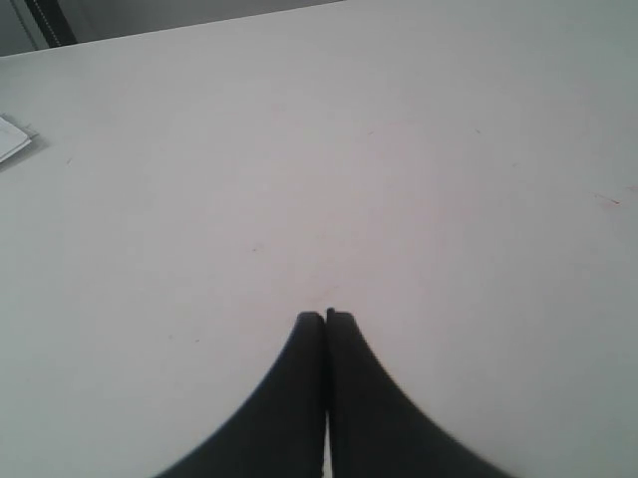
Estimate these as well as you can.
Of the spot at pixel <478, 71> and the spot at pixel <616, 194>, the camera is farther from the spot at pixel <478, 71>.
Looking through the camera, the spot at pixel <534, 115> is about 45.0 centimetres away.
The depth of the spot at pixel <471, 79> exceeds that of the spot at pixel <571, 462> by 28.4 centimetres.
